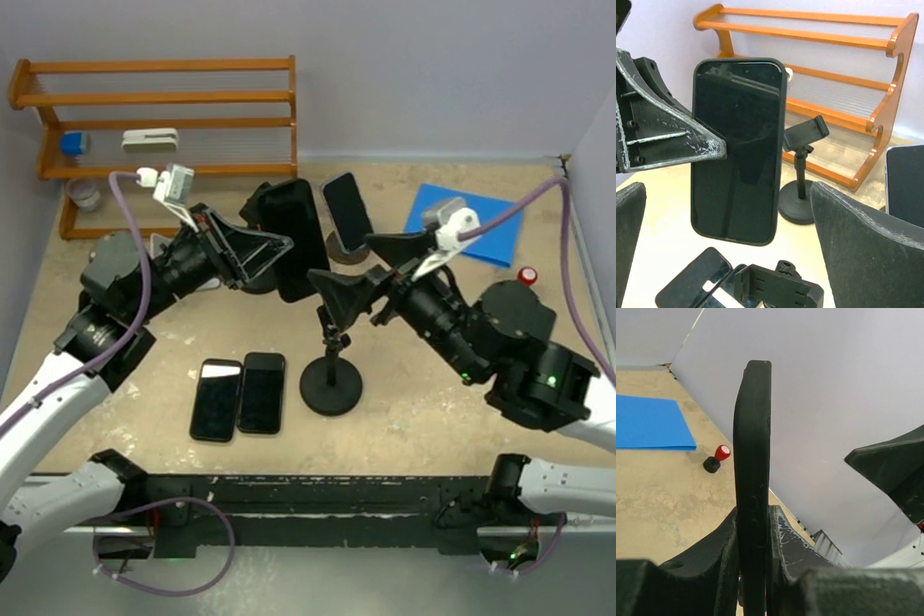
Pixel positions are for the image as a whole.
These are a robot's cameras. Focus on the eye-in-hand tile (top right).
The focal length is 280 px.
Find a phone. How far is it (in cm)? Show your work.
Pixel: (738, 151)
Edges: (734, 242), (740, 58)
Size in pixels = √((740 - 734)² + (242 - 58)²) = 184 px
Physical size ≈ 14.8 cm
Depth = focal length · physical size / size in pixels = 280 · 14.8 / 184 = 22.5 cm
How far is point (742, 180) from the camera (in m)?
0.223
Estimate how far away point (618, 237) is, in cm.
11.2
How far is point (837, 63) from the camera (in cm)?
65.0
